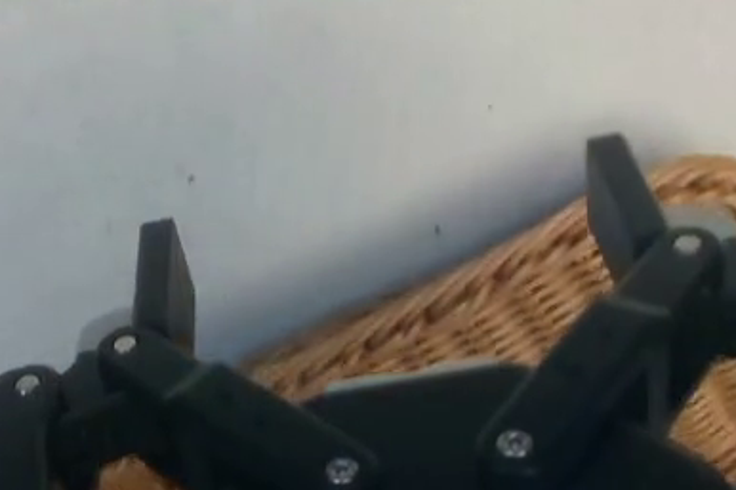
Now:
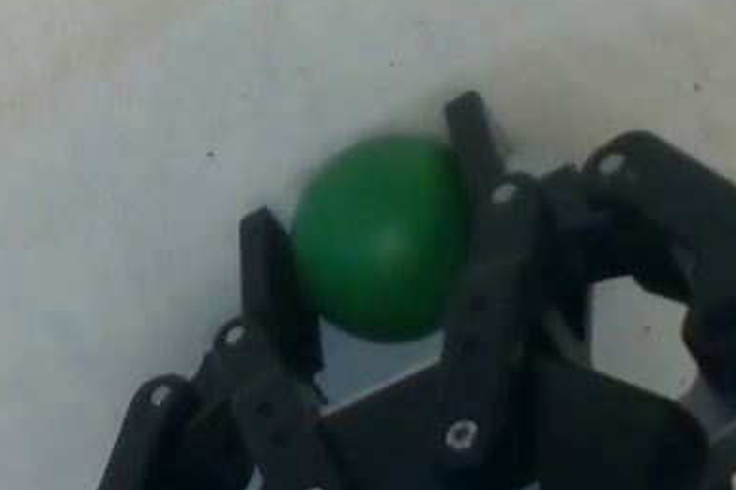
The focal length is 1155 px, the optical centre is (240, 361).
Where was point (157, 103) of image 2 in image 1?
out of view
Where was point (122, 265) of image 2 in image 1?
out of view
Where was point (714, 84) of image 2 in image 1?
out of view
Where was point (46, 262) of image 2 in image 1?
out of view
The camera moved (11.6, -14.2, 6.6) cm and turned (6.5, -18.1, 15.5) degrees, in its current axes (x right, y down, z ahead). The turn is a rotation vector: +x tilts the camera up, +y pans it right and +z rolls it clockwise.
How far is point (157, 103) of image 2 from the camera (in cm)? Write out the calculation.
Same point in image 1: out of view, so can't triangulate
Depth by eye ~ 25.8 cm
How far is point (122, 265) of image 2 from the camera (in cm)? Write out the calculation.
Same point in image 1: out of view, so can't triangulate
Depth by eye ~ 28.1 cm
